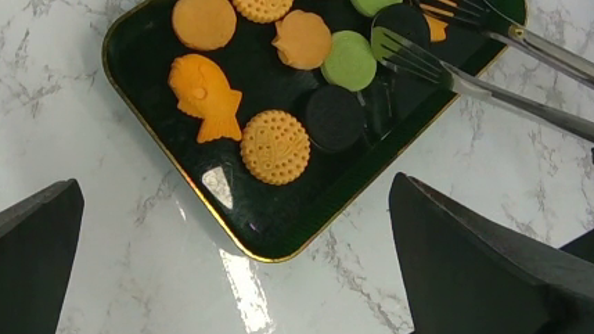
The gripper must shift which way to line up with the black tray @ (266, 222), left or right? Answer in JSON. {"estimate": "right"}
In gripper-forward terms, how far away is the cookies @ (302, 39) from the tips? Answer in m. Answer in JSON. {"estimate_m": 0.197}
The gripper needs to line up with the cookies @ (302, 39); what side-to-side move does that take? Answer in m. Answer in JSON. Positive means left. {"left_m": -0.045}
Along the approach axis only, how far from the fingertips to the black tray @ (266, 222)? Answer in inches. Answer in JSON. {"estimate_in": 3.8}
